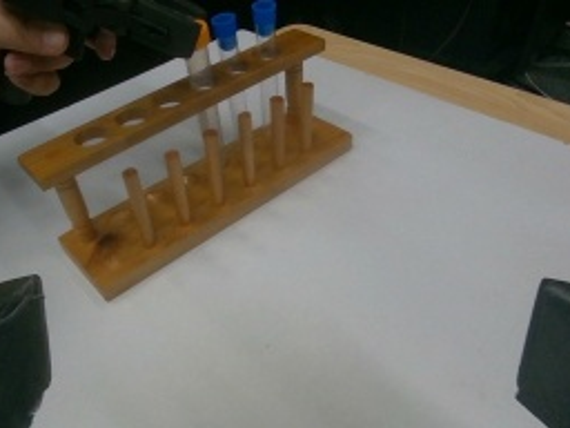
- Check the length of the wooden peg rack located at (121, 244).
[a] 9.7 centimeters
[b] 4.7 centimeters
[c] 2.3 centimeters
[d] 20.0 centimeters
- [d]
- To pick up the wooden peg rack located at (121, 244), how wide is it across?
[a] 20.6 centimeters
[b] 10.3 centimeters
- [b]
- Give me the depth of the wooden peg rack located at (121, 244).
[a] 56.7 centimeters
[b] 33.5 centimeters
[c] 161.8 centimeters
[d] 95.8 centimeters
- [b]
